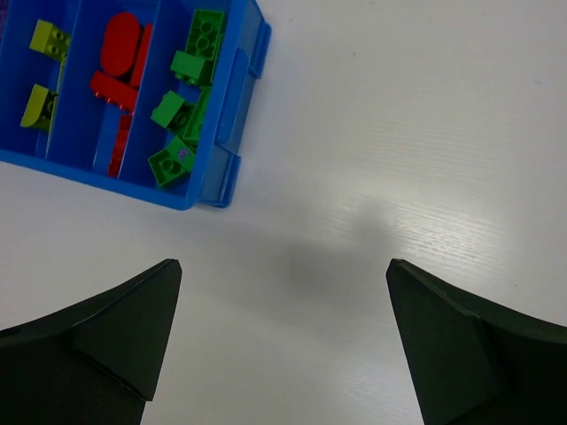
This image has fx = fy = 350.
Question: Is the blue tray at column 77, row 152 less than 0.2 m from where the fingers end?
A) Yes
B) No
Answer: B

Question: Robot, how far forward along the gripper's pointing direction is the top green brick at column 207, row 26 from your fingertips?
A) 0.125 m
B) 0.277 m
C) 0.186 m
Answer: B

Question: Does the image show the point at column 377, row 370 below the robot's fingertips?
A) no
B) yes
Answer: B

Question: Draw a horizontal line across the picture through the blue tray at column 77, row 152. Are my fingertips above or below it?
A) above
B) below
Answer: B

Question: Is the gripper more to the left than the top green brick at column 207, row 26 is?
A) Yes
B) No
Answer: B

